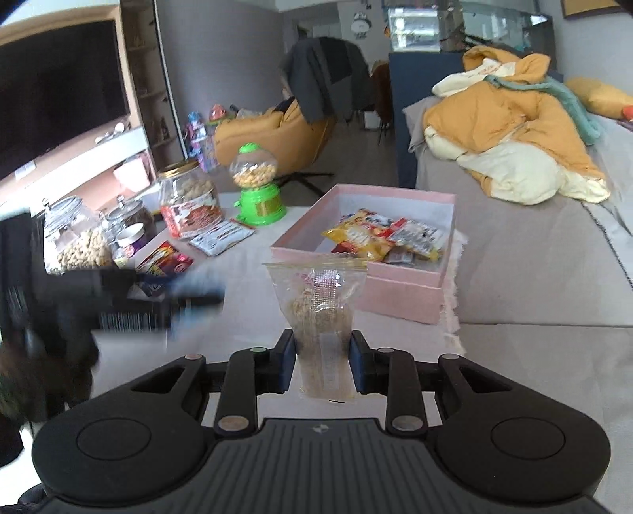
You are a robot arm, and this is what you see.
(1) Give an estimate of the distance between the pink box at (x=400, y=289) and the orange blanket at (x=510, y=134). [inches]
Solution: 30.6 in
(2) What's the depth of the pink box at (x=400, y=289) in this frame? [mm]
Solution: 284 mm
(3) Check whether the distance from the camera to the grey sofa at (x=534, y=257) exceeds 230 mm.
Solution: yes
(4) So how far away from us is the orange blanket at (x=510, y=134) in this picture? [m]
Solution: 0.696 m
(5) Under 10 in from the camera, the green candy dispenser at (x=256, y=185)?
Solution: no
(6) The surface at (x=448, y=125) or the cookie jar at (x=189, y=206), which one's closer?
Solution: the cookie jar at (x=189, y=206)
